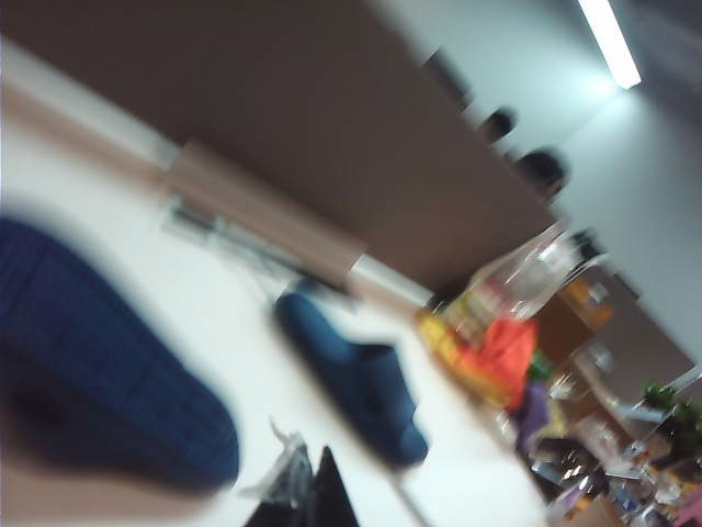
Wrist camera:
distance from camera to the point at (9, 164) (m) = 0.497
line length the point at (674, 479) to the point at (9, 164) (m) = 1.574
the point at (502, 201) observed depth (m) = 0.961
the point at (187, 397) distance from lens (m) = 0.386
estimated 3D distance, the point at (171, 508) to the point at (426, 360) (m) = 0.616
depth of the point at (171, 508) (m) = 0.383
